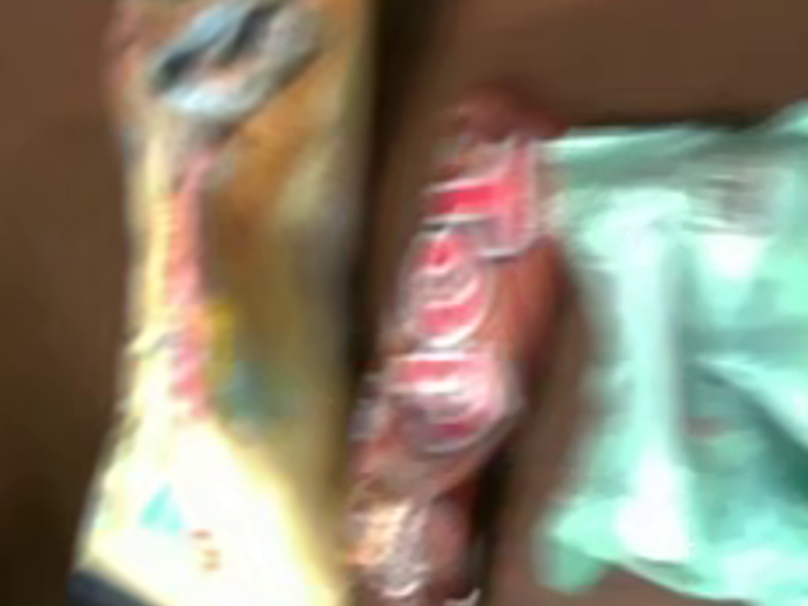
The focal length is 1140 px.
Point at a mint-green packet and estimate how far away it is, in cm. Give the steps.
Position in the image: (704, 218)
Opposite edges: (698, 597), (712, 128)
Size in the image = √((712 − 698)² + (597 − 128)²) = 469 px
True size ≈ 11.5 cm
Depth = focal length × true size / size in the image = 1140 × 11.5 / 469 = 28.0 cm
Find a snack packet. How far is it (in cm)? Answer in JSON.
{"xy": [239, 43], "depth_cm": 30.7}
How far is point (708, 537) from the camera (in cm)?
25.7
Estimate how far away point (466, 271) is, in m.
0.311
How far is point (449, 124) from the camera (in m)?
0.346
